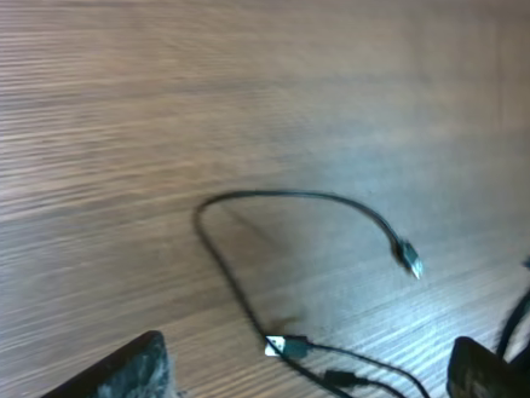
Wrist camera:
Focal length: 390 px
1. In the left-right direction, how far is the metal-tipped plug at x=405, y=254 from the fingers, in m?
0.076 m right
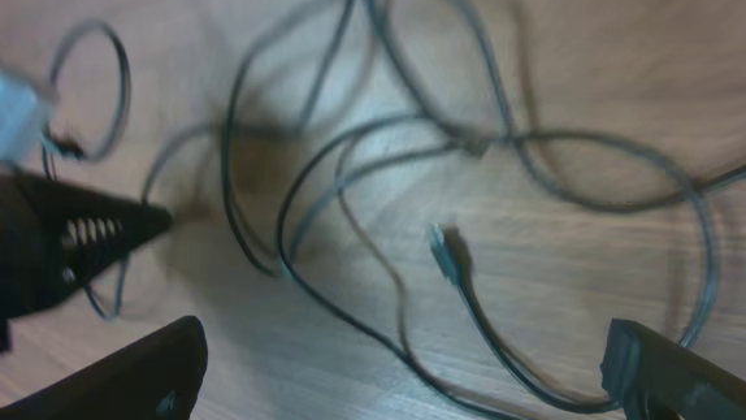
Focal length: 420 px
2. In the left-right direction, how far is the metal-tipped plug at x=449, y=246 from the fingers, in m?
0.016 m right
